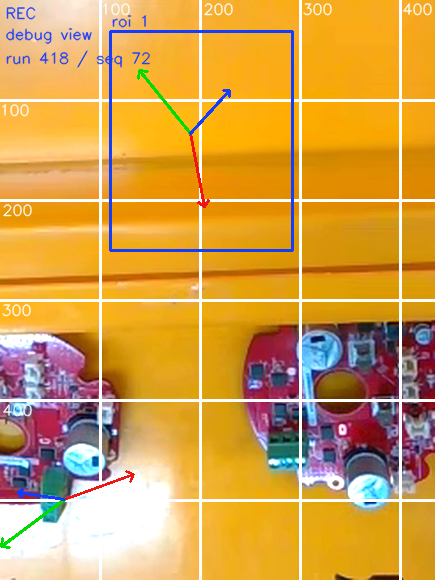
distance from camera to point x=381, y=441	27.7 cm
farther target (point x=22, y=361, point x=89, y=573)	Point x=89, y=573
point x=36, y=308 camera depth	19.3 cm
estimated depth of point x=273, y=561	31.0 cm
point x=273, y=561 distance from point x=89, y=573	8.2 cm
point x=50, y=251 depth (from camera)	18.7 cm
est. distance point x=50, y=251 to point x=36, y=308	1.7 cm
